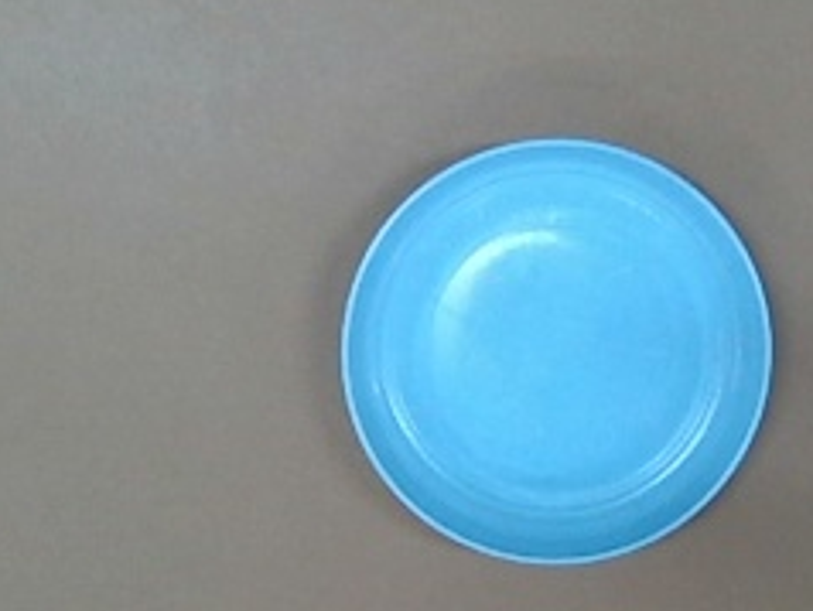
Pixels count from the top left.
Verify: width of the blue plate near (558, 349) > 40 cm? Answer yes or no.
no
